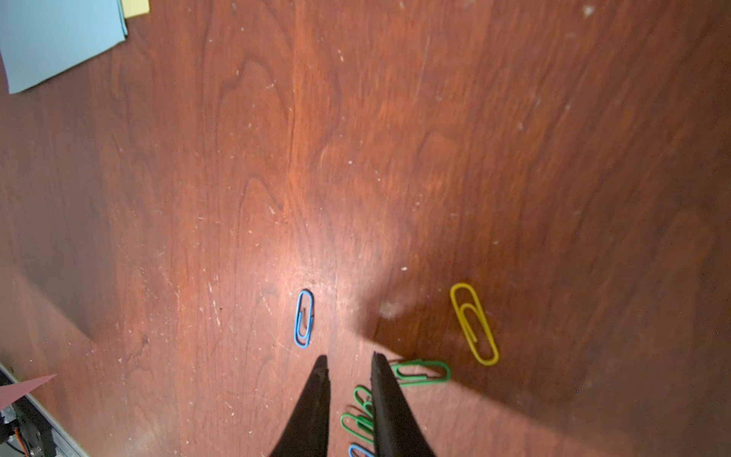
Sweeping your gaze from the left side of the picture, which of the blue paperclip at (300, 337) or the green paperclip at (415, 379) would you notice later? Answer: The green paperclip
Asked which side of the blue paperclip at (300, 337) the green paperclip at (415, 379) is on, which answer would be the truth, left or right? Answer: Right
